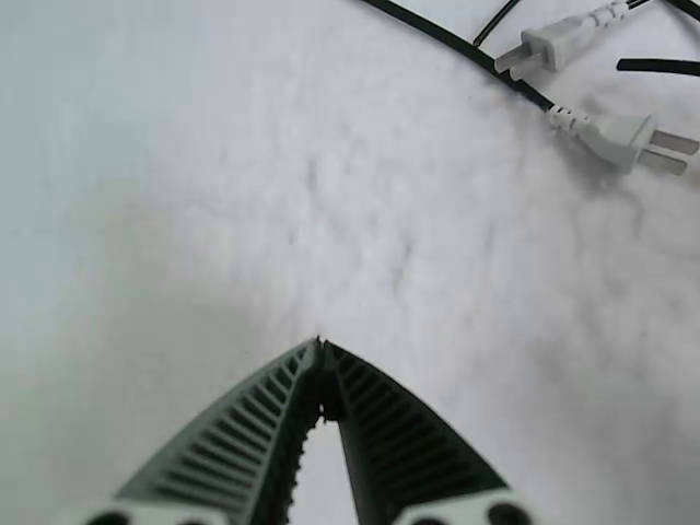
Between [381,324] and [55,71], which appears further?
[55,71]

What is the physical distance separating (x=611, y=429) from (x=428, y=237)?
83mm

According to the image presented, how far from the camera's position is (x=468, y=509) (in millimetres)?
74

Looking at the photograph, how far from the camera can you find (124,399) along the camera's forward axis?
0.181 m

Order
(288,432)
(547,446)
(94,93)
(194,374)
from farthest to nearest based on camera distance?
(94,93) → (194,374) → (547,446) → (288,432)

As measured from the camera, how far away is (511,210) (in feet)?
0.571

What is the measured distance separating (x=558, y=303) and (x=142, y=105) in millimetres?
177

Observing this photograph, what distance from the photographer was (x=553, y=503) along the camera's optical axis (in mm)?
154

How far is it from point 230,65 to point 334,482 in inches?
6.44

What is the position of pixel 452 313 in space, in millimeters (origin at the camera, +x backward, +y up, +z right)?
(-170, -19, 38)

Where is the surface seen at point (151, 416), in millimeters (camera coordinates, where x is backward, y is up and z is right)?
(-178, -57, -67)

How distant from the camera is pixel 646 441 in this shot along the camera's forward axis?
15.4 cm

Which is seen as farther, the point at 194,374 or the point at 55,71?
the point at 55,71

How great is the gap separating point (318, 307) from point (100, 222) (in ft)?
0.312

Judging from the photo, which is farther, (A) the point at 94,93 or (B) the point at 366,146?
(A) the point at 94,93

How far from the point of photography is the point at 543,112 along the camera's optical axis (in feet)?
0.590

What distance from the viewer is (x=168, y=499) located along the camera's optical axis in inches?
3.10

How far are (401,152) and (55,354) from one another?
151 mm

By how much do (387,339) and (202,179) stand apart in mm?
94

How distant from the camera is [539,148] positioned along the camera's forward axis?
0.580 ft

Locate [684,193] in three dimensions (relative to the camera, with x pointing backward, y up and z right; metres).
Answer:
(-0.166, 0.021, 0.114)

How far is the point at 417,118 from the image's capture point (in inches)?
7.34

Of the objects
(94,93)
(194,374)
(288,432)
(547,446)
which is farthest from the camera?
(94,93)
